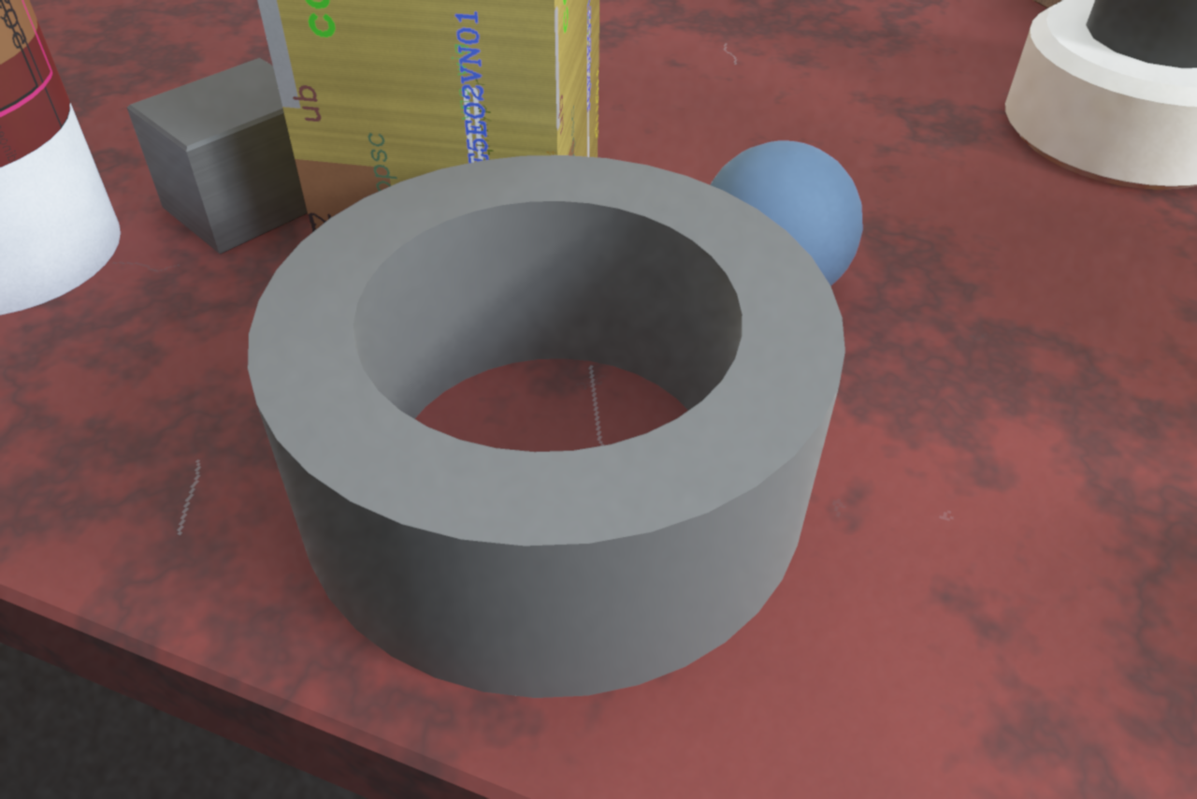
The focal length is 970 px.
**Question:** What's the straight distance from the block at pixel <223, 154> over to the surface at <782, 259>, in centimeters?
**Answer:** Approx. 15.9 cm

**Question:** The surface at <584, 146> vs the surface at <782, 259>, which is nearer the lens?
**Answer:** The surface at <782, 259>

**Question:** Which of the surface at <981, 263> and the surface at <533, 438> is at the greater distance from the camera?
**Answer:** The surface at <981, 263>

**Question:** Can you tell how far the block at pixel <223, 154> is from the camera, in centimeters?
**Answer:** Approx. 26.5 cm

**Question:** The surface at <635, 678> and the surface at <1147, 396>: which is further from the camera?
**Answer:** The surface at <1147, 396>

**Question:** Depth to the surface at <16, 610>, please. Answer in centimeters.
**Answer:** Approx. 20.2 cm

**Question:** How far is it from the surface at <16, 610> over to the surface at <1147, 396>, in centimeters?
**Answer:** Approx. 26.7 cm

